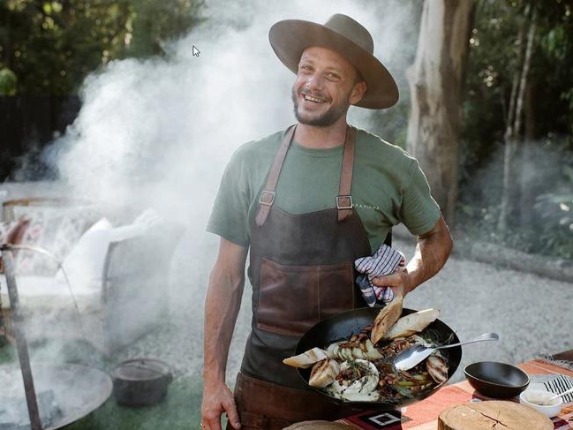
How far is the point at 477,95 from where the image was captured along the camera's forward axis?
11.4m

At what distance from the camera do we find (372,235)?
2.22 m

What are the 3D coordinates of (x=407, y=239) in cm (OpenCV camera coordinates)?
(183, 37, 906)

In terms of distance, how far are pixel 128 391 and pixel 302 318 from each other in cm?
249

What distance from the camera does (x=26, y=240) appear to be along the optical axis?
6178mm

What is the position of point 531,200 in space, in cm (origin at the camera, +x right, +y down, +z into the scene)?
(411, -24, 1005)

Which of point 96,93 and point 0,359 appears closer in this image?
point 0,359

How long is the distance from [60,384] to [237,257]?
7.28ft

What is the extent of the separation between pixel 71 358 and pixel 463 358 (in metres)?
3.37

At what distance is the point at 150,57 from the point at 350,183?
14764mm

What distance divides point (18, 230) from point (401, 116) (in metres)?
7.34

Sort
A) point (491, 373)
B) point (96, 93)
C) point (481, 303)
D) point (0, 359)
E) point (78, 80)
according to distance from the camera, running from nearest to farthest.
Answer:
point (491, 373), point (0, 359), point (481, 303), point (96, 93), point (78, 80)

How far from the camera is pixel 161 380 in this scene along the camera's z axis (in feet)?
13.8

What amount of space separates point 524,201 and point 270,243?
29.0ft

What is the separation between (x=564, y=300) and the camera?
6698 mm

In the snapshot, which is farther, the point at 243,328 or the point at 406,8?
the point at 406,8

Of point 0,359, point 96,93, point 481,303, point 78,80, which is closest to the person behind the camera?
point 0,359

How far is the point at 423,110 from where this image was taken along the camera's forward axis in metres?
8.29

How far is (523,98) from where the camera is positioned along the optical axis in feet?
31.8

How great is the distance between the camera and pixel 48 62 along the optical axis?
19.6 meters

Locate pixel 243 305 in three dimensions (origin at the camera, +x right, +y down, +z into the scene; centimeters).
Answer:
(-48, 100, 665)

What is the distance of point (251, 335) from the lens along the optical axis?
2.33 m

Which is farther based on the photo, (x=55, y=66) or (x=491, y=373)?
(x=55, y=66)
